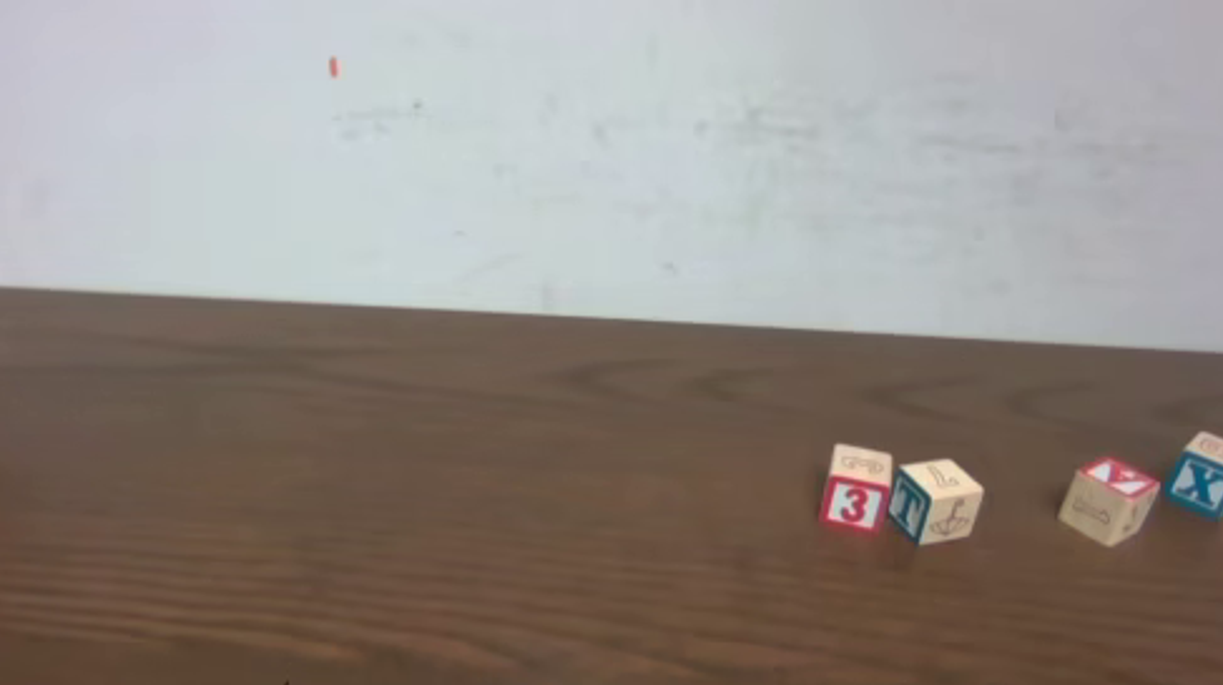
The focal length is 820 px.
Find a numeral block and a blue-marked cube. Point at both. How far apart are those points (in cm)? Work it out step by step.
Numeral block: pixel (1111, 493), depth ~ 39.6 cm
Blue-marked cube: pixel (1211, 465), depth ~ 42.2 cm
Difference across the image ~ 7.0 cm
Depth difference = 42.2 - 39.6 = 2.6 cm
Straight-line distance = sqrt(difference across the image**2 + depth difference**2) = sqrt(7.0**2 + 2.6**2) = 7.5 cm
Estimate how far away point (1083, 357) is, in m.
0.597
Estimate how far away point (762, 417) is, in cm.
50.2
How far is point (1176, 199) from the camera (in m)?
0.553
